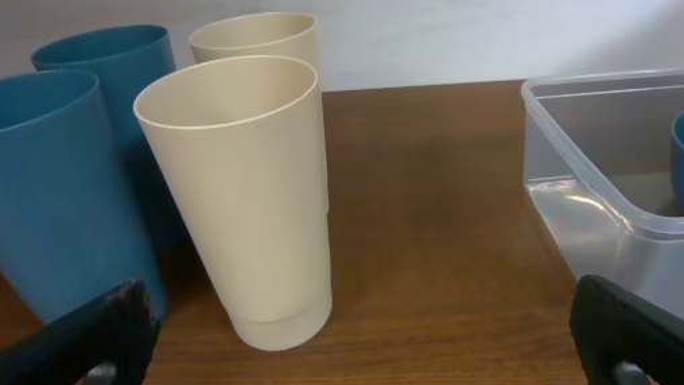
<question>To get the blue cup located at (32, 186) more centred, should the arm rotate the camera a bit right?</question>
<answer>no</answer>
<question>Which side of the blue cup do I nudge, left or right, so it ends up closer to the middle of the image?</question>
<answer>left</answer>
